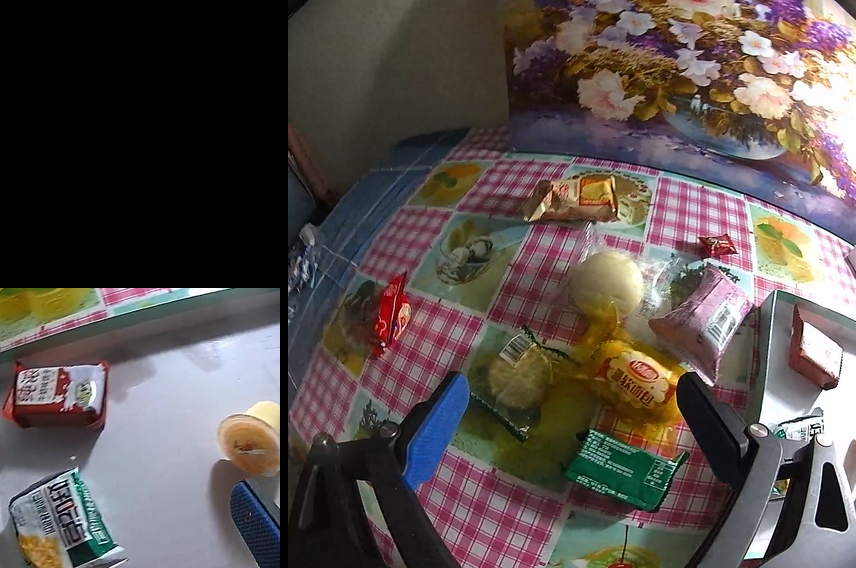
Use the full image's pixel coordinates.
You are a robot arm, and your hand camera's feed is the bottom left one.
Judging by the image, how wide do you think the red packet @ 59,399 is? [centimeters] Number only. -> 4
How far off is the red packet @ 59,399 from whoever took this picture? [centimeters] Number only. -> 22
